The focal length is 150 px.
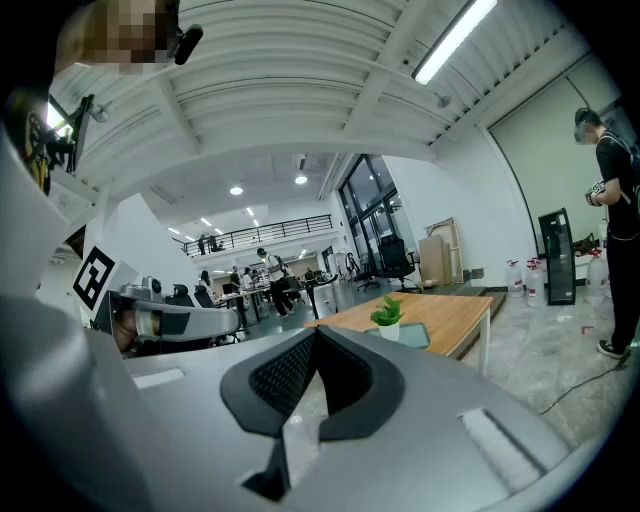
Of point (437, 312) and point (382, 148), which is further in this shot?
point (382, 148)

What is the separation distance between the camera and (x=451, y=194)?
217.2cm

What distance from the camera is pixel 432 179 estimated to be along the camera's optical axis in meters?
2.46

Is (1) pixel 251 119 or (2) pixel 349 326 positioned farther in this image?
(1) pixel 251 119

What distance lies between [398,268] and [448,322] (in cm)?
238.6

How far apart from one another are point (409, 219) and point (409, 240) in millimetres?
720

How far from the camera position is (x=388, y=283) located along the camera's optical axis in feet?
13.40

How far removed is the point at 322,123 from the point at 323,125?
4.0 centimetres

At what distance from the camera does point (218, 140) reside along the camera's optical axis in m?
1.26

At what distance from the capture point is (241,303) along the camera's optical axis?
127.29 inches

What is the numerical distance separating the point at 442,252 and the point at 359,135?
255.2 cm

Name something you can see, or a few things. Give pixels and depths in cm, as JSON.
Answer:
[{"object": "plant", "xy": [387, 318], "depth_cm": 63.9}]

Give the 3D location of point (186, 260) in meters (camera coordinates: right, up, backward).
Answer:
(-4.303, -0.220, -3.947)

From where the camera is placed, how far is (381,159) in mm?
3955

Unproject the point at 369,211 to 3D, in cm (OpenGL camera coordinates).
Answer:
(177.5, 150.7, -512.6)

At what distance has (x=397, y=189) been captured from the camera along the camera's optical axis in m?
3.43

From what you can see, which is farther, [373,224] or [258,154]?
[373,224]

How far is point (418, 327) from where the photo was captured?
661 millimetres
